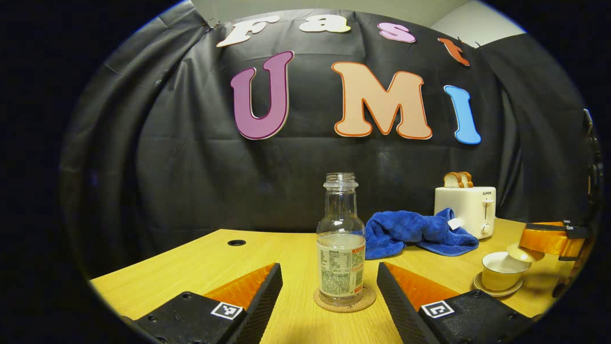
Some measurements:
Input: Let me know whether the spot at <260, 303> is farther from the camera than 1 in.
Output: Yes.
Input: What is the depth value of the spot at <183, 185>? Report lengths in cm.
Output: 59.1 cm.
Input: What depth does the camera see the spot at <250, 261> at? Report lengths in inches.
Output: 12.7 in.
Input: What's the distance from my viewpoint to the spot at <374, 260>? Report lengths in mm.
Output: 300 mm.
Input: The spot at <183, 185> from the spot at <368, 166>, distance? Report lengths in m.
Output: 0.659 m.
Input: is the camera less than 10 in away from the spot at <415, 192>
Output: No.
